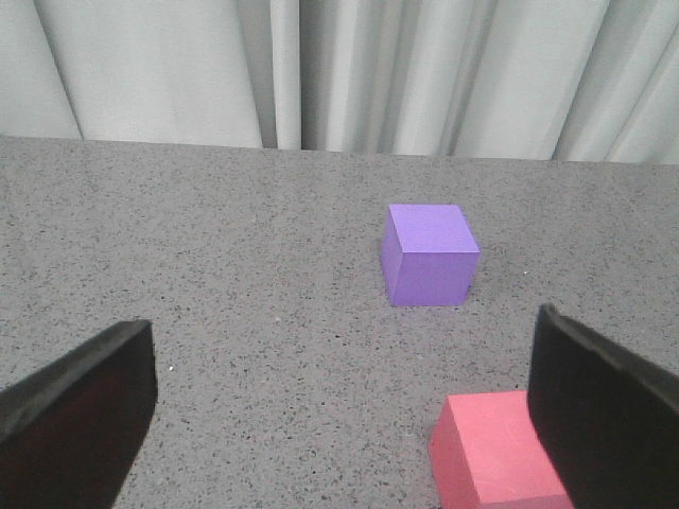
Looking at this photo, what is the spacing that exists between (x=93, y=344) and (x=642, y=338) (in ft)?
1.470

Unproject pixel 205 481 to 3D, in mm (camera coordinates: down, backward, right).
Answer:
(146, -306, -79)

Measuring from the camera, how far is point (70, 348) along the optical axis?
1.206ft

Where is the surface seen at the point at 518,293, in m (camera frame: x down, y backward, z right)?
(0.054, -0.450, 0.153)

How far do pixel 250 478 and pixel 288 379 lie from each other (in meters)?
0.071

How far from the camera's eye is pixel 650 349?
16.32 inches

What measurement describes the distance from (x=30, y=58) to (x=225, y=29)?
0.192 meters

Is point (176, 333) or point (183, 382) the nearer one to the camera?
point (183, 382)

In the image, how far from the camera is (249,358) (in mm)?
374

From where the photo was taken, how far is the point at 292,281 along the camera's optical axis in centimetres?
43.6

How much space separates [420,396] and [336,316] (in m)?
0.090

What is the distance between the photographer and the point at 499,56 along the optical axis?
581mm

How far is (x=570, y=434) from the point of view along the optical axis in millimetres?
86

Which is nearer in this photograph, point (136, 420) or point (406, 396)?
point (136, 420)

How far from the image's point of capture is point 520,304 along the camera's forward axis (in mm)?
439

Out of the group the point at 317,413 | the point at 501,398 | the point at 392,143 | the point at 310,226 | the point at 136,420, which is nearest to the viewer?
the point at 136,420

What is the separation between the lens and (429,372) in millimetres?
377

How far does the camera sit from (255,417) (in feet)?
1.113

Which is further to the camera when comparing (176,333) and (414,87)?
(414,87)

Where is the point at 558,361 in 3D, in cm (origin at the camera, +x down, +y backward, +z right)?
(2.2, -8.9, 3.7)

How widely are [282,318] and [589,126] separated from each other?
44.3cm

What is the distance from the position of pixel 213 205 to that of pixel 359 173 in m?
0.163

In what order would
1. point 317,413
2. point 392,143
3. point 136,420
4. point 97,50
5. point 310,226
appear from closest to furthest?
point 136,420 < point 317,413 < point 310,226 < point 97,50 < point 392,143
